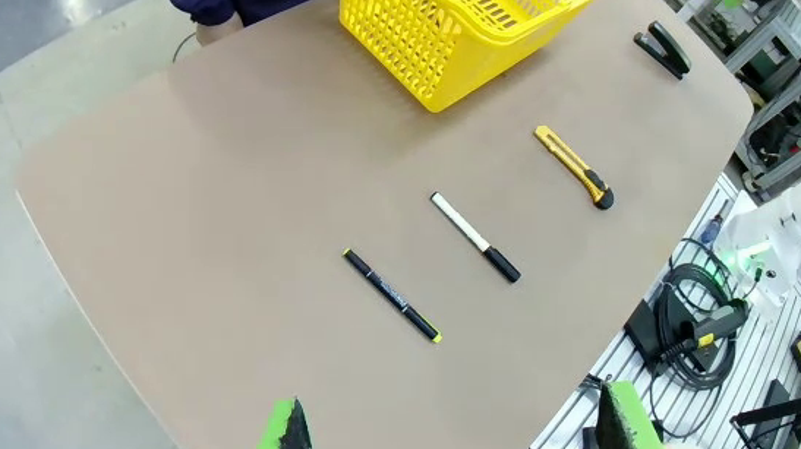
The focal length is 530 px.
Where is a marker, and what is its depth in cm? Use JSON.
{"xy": [486, 249], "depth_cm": 59.7}
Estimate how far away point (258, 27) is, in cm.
62.5
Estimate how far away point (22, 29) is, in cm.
143.5
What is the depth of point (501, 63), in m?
0.641
